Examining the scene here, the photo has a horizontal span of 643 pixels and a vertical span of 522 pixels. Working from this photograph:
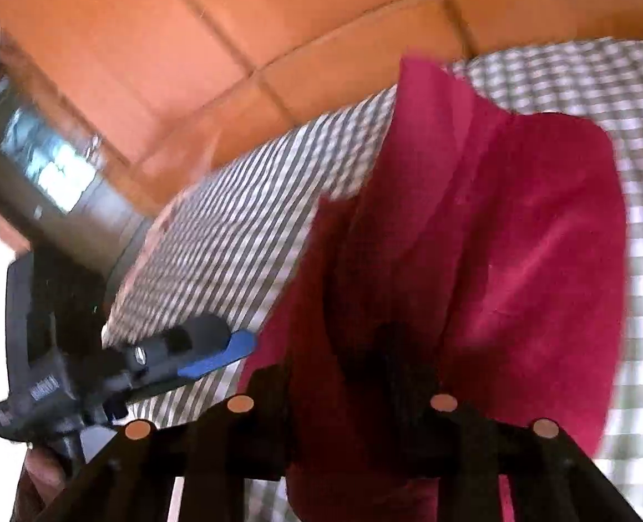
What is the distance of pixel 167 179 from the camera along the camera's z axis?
1.089 meters

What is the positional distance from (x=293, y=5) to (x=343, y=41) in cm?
10.5

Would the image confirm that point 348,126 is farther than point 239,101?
No

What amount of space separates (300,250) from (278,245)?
0.045 meters

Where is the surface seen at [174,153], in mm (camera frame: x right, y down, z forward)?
(-445, -320, 932)

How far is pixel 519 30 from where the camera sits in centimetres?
33.1

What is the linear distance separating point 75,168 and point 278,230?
11.991ft

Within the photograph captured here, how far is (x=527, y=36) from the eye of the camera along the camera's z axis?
0.331 m

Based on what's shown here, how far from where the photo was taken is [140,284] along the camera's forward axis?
0.678 metres

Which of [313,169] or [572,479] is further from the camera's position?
[313,169]

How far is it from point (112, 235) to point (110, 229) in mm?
74

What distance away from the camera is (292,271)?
379mm

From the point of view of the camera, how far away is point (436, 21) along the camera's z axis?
0.381 meters

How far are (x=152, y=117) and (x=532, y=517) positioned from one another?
40.44 inches

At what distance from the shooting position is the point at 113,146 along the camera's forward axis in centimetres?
102.6

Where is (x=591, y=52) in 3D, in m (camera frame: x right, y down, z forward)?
(0.332, -0.261, 0.265)

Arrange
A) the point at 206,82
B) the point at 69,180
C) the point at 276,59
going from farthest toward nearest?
1. the point at 69,180
2. the point at 206,82
3. the point at 276,59

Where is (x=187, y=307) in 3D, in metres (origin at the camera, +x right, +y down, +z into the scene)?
(-0.200, 0.069, 0.484)

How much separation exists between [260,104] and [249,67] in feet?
0.302

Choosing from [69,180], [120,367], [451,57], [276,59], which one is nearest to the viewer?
[120,367]

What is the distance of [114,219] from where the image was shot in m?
3.436

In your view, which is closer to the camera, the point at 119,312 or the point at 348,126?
the point at 348,126

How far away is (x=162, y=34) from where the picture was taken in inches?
21.73
